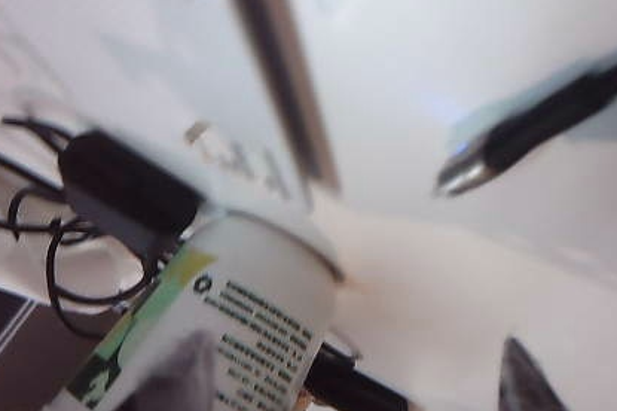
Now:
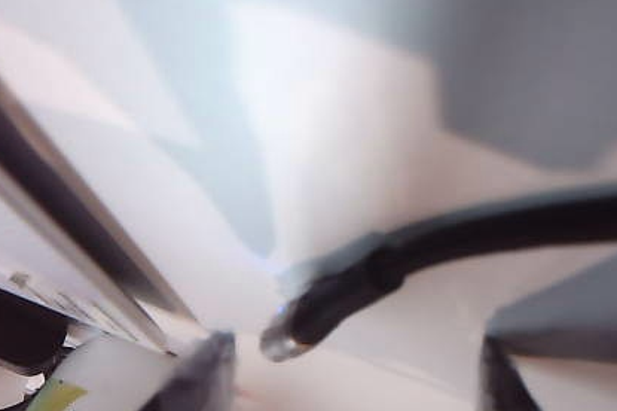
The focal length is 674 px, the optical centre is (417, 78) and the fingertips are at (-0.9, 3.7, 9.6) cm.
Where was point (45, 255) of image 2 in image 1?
[246, 90]
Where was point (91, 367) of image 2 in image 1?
[221, 238]
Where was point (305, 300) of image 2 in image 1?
[497, 130]
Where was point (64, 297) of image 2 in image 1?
[235, 149]
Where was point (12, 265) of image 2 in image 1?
[198, 112]
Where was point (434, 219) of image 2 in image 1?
out of view
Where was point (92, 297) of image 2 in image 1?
[269, 143]
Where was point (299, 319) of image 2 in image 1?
[491, 146]
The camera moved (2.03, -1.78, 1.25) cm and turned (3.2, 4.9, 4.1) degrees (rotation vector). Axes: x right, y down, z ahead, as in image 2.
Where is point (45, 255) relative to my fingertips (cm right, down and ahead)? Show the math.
Match in image 1: (246, 90)
Lens distortion: small
Without the rotation = (246, 90) rotated by (-3.2, -4.9, -4.1) degrees = (185, 143)
Shift in x = 185 - 45 = 140 px
Pixels from centre = 185 - 417 = -232 px
Depth = (focal length × move right - pixels from centre × move ahead) / shift = (674 × 2.03 - (-232) × 1.25) / 140 = (1368.22 - (-290)) / 140 = 1658.22 / 140 = 11.8 cm
Right of the camera = (x - centre x) × depth / focal length = (45 - 417) × 11.8 / 674 = -6.5 cm
Down from the camera = (y - centre y) × depth / focal length = (255 - 78) × 11.8 / 674 = 3.1 cm
Offset = (right, down, depth) - fingertips = (-6.5, 3.1, 11.8) - (-0.9, 3.7, 9.6) = (-5.6, -0.6, 2.2) cm
Between the fingers? no
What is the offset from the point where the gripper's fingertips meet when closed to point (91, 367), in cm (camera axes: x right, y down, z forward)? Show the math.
Match in image 1: (221, 238)
Lens distortion: small
Without the rotation = (221, 238) rotated by (-3.2, -4.9, -4.1) degrees = (167, 300)
Shift in x = 167 - 91 = 76 px
Pixels from centre = 167 - 417 = -250 px
Depth = (focal length × move right - pixels from centre × move ahead) / shift = (674 × 2.03 - (-250) × 1.25) / 76 = (1368.22 - (-312.5)) / 76 = 1680.72 / 76 = 22.1 cm
Right of the camera = (x - centre x) × depth / focal length = (91 - 417) × 22.1 / 674 = -10.7 cm
Down from the camera = (y - centre y) × depth / focal length = (367 - 78) × 22.1 / 674 = 9.5 cm
Offset = (right, down, depth) - fingertips = (-10.7, 9.5, 22.1) - (-0.9, 3.7, 9.6) = (-9.8, 5.8, 12.5) cm
Between the fingers? no
